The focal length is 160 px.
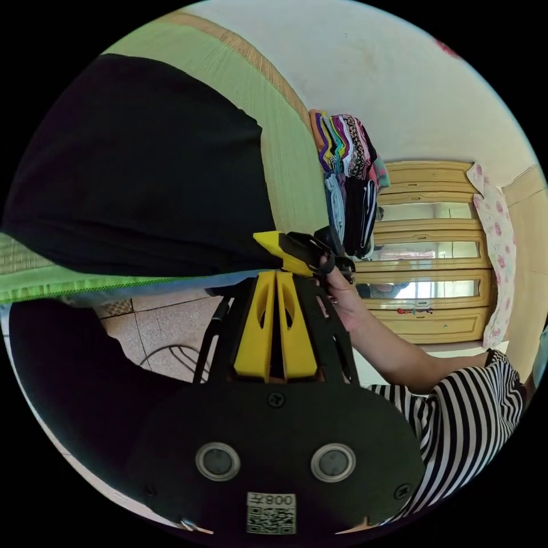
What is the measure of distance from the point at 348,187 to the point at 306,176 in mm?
339

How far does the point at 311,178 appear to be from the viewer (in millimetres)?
638

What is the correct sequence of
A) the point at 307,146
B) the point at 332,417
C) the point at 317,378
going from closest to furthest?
the point at 332,417
the point at 317,378
the point at 307,146

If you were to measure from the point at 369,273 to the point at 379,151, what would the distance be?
52.94 inches

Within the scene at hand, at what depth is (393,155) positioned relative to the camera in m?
1.101

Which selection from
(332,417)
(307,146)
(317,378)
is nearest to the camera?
(332,417)

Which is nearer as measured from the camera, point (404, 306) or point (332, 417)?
point (332, 417)

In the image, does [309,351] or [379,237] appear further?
[379,237]

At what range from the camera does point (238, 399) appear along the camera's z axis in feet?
0.151

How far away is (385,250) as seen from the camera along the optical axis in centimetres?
149.2

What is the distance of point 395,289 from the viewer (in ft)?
4.931

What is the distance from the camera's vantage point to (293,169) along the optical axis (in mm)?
484

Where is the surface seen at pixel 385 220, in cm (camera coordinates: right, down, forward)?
(114.7, -63.2, 141.3)

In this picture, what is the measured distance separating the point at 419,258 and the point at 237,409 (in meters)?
1.982

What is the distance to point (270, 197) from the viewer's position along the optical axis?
1.179ft

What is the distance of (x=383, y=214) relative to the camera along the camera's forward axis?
4.617 ft

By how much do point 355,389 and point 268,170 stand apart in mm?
446

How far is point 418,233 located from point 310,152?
141.3 centimetres

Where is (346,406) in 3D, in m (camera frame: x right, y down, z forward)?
(0.025, 0.045, 0.043)

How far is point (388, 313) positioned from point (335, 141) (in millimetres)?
1707

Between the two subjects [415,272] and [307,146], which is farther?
[415,272]

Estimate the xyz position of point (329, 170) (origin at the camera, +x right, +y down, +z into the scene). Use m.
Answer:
(0.330, -0.693, 0.852)

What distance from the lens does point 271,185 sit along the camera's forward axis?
363 mm
